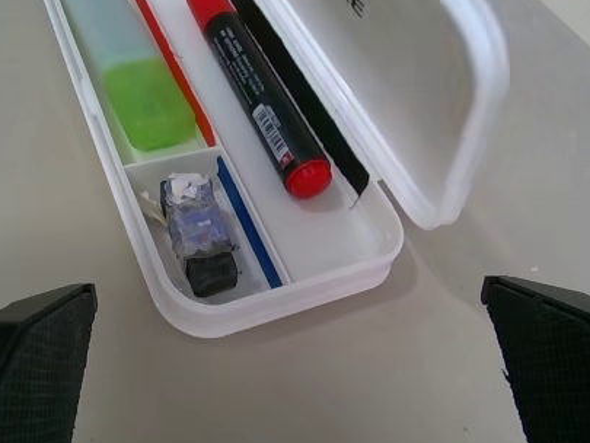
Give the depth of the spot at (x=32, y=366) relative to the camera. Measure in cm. 7
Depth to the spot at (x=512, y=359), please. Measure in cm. 10
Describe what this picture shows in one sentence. An open white case with compartments sits on a gray surface, holding a black and red marker, a green translucent object and a small worn purple and black object, with two black gripper fingers at the photo's edges.
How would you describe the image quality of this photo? The photo is somewhat soft and grainy, but the main objects are still clear enough to make out.
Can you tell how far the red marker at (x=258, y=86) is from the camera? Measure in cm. 23
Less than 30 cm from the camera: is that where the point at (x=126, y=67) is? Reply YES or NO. YES.
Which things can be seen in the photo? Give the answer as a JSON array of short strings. ["open white case", "black and red marker", "green translucent object", "small worn purple and black object", "red strip", "blue strip", "gray surface", "black gripper fingers"]
